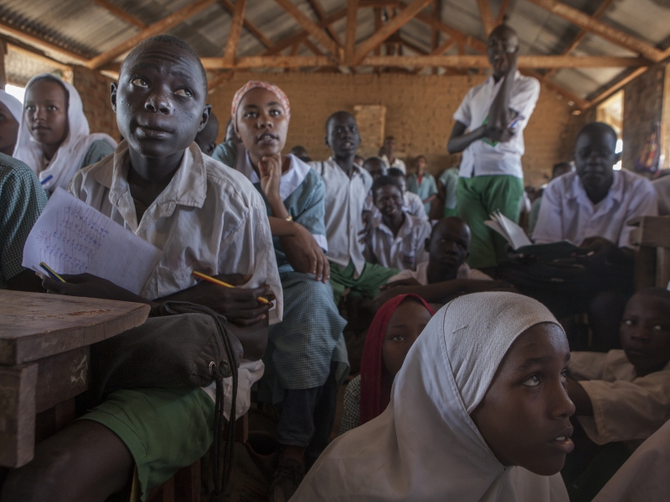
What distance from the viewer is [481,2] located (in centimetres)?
668

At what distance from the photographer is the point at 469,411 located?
0.96 metres

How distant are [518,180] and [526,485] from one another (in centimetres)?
229

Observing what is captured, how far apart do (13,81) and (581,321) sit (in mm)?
8072

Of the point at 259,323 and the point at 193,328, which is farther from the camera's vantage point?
the point at 259,323

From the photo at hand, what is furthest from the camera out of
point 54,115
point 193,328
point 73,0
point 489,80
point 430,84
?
point 430,84

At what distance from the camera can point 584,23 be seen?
246 inches

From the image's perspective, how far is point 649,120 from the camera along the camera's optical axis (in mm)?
6997

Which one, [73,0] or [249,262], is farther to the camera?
[73,0]

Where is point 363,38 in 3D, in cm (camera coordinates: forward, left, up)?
(1199, -72, 544)

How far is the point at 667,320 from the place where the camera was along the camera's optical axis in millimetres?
1644

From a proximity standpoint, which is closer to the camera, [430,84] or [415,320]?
[415,320]

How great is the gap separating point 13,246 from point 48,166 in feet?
4.36

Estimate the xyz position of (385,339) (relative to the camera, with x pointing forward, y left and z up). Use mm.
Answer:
(1568, -170, -297)

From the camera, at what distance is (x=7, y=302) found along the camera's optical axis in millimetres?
792

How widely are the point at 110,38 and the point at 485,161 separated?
6.81 m

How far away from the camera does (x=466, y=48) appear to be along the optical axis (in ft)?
34.8

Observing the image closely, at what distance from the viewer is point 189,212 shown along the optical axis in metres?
1.25

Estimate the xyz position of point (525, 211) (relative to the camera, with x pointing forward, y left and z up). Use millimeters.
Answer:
(5690, -2325, 485)

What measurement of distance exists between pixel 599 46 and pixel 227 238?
27.5ft

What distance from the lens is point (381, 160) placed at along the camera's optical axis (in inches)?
208

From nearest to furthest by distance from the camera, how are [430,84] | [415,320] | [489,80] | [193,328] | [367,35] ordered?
1. [193,328]
2. [415,320]
3. [489,80]
4. [430,84]
5. [367,35]

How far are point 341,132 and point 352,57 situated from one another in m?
4.40
